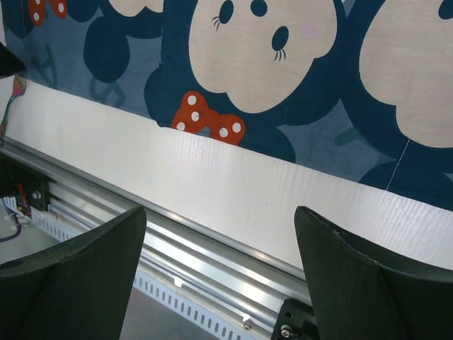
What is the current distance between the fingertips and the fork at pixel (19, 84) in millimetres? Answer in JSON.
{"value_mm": 437}
